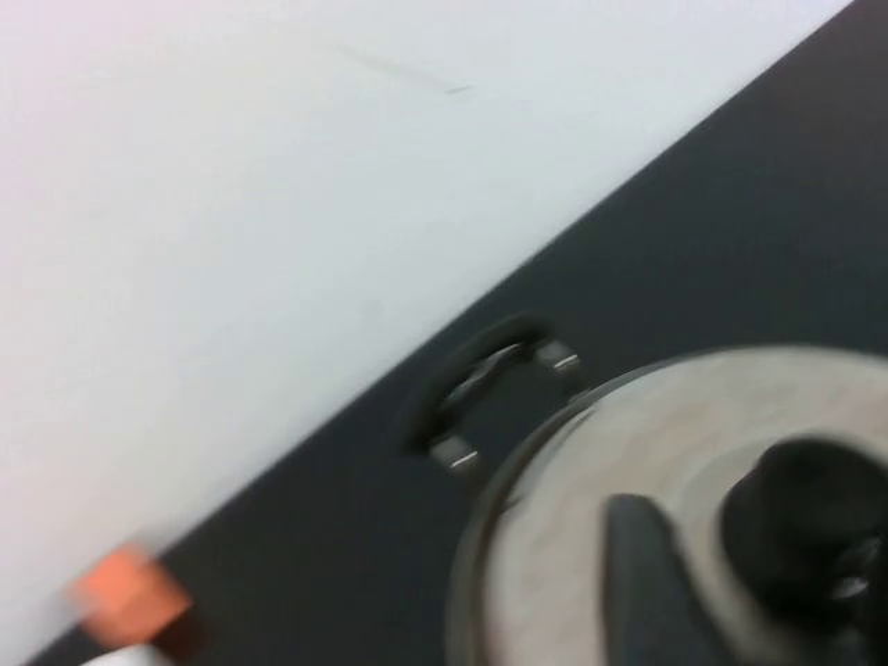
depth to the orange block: 19 in
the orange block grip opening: 2 in
